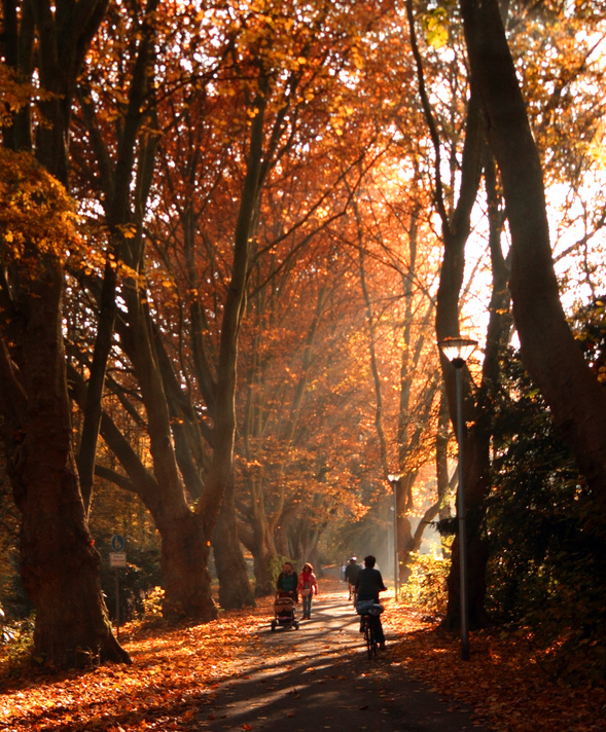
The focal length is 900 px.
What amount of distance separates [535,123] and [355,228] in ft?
45.9

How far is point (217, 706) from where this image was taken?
35.8 ft

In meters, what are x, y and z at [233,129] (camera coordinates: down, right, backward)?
(-5.98, -1.78, -23.30)

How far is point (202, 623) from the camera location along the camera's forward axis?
2290cm

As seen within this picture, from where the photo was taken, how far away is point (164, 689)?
12092 mm

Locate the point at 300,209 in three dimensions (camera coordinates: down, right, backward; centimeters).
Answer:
(-515, -8, -3029)

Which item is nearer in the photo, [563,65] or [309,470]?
[563,65]

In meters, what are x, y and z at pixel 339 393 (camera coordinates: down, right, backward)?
(1.31, 1.69, -42.80)

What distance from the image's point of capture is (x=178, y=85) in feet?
54.1

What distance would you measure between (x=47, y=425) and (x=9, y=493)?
9.84 meters

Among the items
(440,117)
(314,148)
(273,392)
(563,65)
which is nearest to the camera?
(563,65)

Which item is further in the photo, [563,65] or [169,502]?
[169,502]

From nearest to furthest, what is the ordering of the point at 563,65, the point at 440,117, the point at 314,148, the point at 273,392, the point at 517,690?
the point at 517,690 → the point at 563,65 → the point at 440,117 → the point at 314,148 → the point at 273,392

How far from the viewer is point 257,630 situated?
21.7 m

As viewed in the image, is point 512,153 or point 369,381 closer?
point 512,153

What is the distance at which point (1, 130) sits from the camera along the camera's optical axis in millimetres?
14137

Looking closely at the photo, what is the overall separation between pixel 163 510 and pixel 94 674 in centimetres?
934

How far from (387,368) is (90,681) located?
30293mm

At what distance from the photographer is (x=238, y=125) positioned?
23122 millimetres

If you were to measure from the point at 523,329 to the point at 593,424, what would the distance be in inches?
57.4

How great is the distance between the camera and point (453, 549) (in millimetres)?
17238

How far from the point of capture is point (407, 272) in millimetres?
33336

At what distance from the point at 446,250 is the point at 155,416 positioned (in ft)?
25.7
